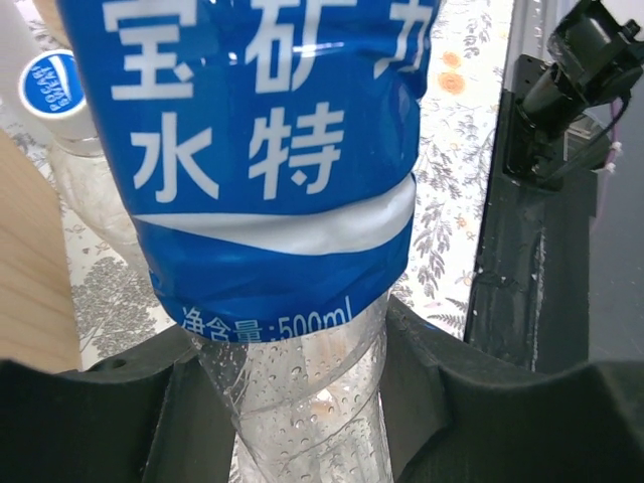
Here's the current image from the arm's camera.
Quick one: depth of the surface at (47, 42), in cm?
41.2 cm
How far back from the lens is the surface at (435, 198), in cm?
41.4 cm
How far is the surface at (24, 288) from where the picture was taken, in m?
0.243 m
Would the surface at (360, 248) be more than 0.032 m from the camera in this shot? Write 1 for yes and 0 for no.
1
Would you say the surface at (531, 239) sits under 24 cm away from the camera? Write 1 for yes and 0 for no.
0
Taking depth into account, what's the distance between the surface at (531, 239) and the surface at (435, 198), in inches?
4.4 in
